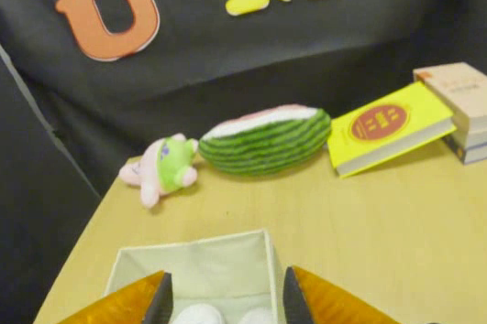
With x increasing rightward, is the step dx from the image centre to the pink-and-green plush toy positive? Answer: No.
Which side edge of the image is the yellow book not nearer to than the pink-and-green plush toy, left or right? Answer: Left.
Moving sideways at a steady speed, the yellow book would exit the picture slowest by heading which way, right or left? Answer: Left.
